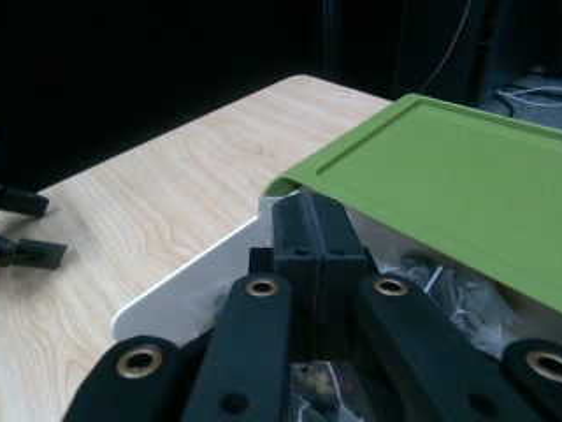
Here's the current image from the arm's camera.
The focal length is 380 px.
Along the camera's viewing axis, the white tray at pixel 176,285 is 17 cm out.
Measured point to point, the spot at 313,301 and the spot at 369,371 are 2 cm apart.
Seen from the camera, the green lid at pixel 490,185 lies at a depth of 18 cm.
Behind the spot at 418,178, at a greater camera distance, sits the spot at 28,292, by 13 cm.
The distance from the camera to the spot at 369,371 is 7 cm.
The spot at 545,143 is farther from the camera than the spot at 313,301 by 12 cm.
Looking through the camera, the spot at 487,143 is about 21 cm away.
